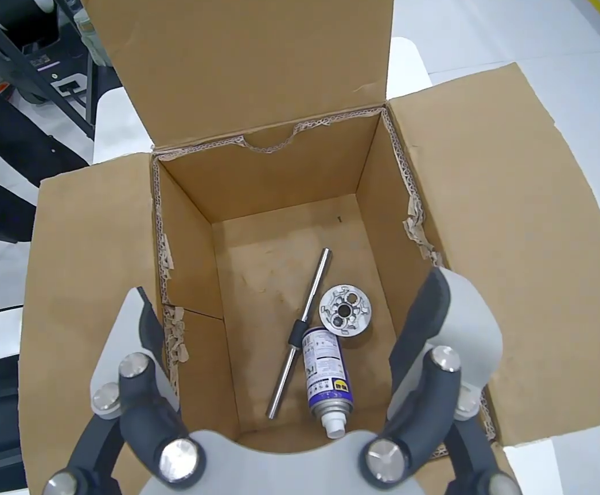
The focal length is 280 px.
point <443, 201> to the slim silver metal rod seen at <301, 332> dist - 8.5 inches.
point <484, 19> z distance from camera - 52.5 inches.
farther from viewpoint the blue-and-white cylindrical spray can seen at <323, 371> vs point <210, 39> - The blue-and-white cylindrical spray can seen at <323, 371>.
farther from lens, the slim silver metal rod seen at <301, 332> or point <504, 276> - The slim silver metal rod seen at <301, 332>.
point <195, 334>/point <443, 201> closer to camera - Point <443, 201>.
